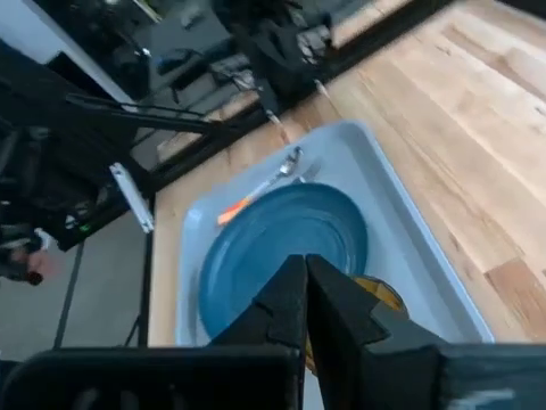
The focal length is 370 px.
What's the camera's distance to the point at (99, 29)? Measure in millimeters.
~3211mm
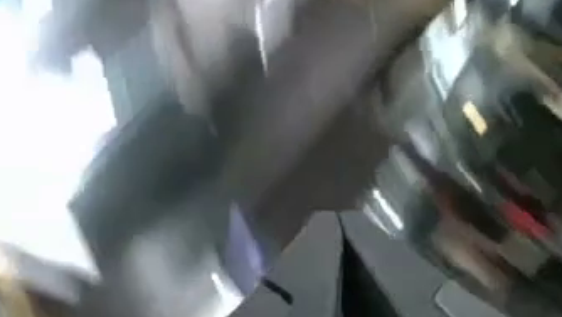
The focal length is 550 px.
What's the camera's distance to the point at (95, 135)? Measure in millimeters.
~2901mm
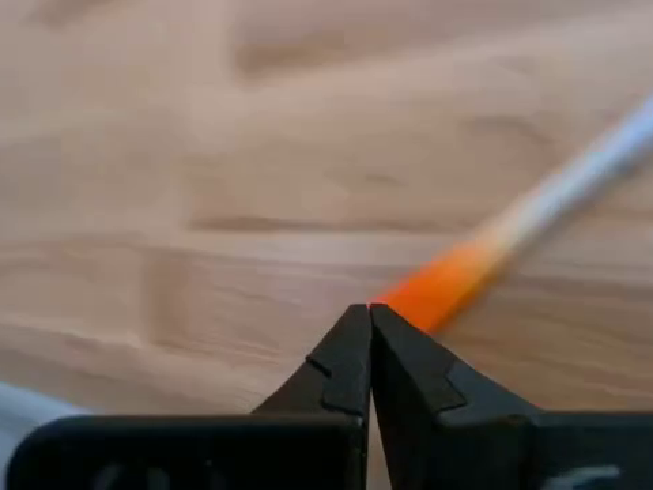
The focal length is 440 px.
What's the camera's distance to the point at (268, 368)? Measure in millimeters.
~144mm
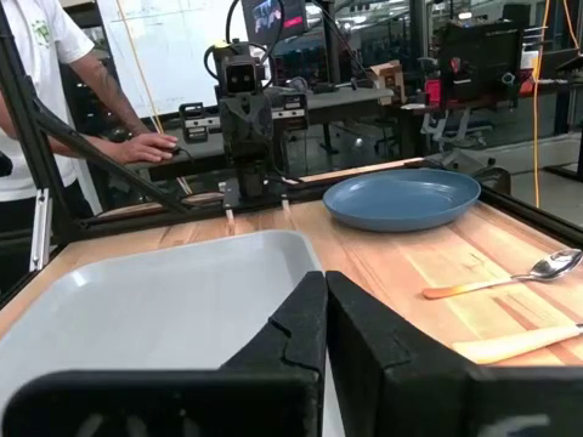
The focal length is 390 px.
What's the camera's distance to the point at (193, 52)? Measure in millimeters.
~2893mm
